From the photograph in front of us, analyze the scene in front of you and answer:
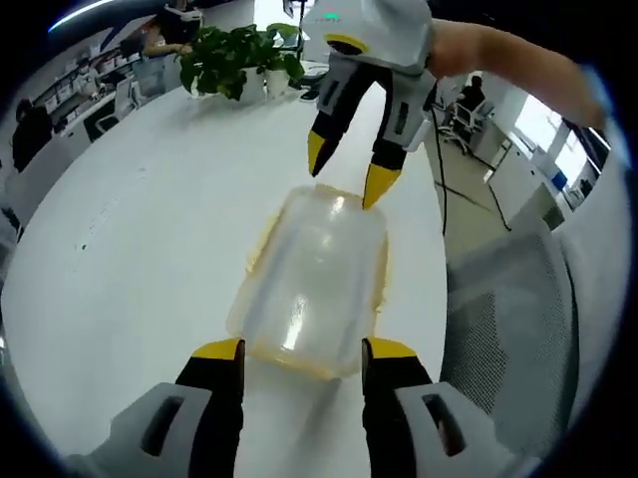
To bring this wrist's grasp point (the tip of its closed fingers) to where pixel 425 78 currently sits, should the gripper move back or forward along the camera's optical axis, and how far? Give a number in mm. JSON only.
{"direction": "back", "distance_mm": 23}

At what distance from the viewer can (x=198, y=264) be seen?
0.775ft

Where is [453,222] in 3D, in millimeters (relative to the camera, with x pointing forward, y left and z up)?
(1492, -1169, 158)

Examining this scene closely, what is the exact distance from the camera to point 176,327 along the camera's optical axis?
18.8 centimetres

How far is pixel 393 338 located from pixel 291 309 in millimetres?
121

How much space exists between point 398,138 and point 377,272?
0.549 feet

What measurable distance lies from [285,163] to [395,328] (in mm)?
315

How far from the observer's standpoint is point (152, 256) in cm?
23.1

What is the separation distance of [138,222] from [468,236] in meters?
1.97

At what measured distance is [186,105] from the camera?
21.82 inches

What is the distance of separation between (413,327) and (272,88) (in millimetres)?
670

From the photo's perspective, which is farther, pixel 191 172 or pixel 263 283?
pixel 191 172

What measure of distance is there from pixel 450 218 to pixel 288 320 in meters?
1.78

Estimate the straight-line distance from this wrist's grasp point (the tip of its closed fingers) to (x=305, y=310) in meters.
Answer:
0.10

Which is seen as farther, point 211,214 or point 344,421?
point 211,214

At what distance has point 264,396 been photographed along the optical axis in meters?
0.16

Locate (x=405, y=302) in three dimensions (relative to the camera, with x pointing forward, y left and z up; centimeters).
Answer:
(23.8, -11.3, -7.5)

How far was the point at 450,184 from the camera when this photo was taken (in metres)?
1.80

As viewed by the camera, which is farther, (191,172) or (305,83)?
(305,83)

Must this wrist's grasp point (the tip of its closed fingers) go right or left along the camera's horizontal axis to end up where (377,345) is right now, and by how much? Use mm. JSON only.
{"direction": "right", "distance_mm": 35}

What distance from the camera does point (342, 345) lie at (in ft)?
0.67

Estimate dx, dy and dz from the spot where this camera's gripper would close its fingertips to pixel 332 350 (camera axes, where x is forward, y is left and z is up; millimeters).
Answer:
(75, -22, -63)

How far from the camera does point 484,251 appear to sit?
22.5cm

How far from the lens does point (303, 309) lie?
0.729ft

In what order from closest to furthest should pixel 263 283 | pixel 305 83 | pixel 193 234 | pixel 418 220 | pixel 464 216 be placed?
pixel 263 283 → pixel 193 234 → pixel 418 220 → pixel 305 83 → pixel 464 216

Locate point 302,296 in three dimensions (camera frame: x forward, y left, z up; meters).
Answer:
(0.231, 0.013, -0.061)

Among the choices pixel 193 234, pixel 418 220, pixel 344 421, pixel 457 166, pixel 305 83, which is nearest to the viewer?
pixel 344 421
